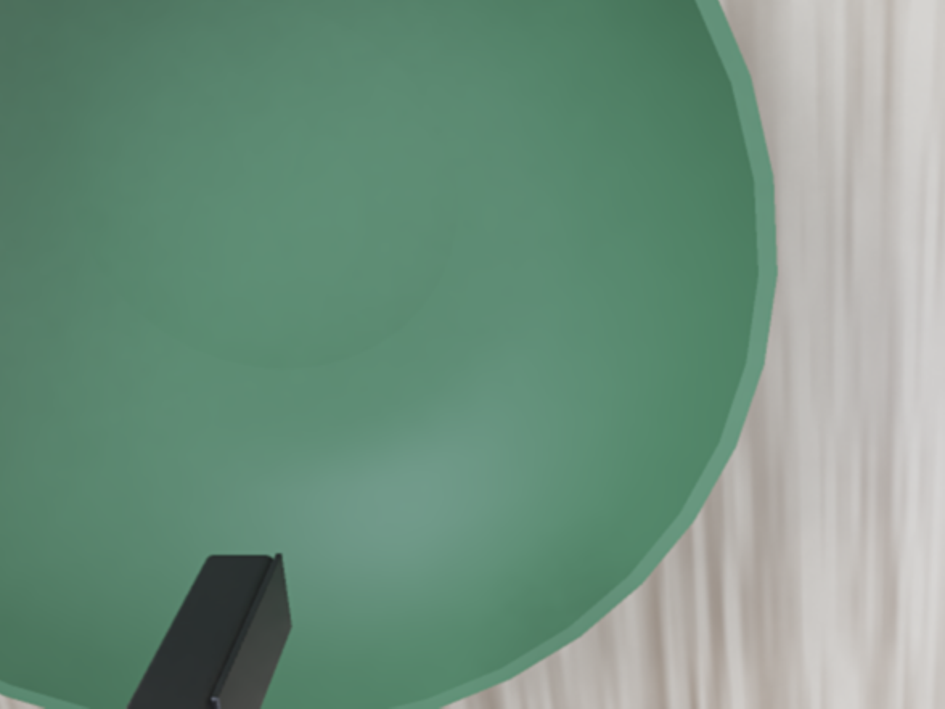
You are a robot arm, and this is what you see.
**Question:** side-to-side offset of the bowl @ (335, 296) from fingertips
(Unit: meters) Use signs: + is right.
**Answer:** -0.057

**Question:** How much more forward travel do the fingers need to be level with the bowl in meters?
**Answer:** 0.088

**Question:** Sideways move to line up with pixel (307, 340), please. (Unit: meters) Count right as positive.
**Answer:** -0.063

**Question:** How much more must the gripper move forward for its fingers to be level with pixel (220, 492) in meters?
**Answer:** 0.078

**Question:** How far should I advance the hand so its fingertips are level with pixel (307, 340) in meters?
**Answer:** 0.088

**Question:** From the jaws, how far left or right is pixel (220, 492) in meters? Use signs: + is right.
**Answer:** -0.082

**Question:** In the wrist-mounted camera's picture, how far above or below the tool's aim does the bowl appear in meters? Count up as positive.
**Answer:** 0.004

